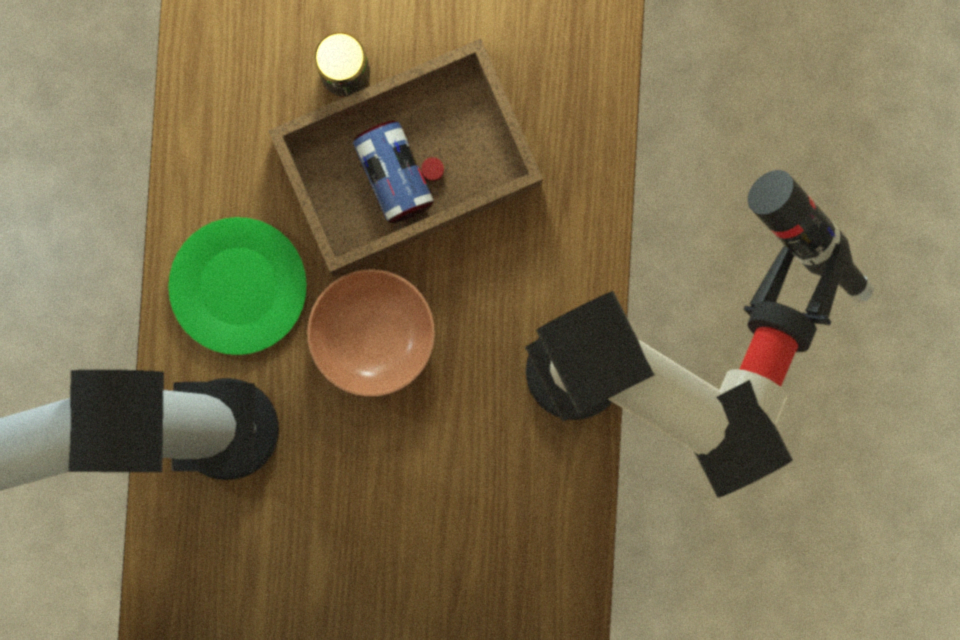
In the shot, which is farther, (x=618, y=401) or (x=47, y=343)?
(x=47, y=343)

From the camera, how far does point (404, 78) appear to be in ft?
9.88

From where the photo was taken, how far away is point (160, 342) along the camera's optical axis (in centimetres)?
306.6

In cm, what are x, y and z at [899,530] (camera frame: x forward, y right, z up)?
(393.9, 71.0, -35.6)

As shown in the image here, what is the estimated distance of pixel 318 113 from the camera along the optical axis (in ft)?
9.87

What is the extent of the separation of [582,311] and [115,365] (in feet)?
5.18

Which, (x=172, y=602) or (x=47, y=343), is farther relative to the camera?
(x=47, y=343)

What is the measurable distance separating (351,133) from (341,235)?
0.14 meters

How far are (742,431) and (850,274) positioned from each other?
278mm

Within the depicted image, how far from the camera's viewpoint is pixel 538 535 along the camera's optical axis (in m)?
3.05

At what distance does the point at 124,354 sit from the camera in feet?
12.99

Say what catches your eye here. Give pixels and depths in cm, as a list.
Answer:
- bottle (804, 229): 269.5 cm

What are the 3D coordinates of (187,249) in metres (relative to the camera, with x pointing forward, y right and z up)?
(3.060, -0.385, 0.093)

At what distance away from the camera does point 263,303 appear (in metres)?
3.06

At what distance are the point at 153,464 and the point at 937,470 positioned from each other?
1.83 m

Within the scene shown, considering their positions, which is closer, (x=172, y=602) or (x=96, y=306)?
(x=172, y=602)

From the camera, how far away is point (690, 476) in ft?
12.95

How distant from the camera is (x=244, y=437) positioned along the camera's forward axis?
9.369 feet
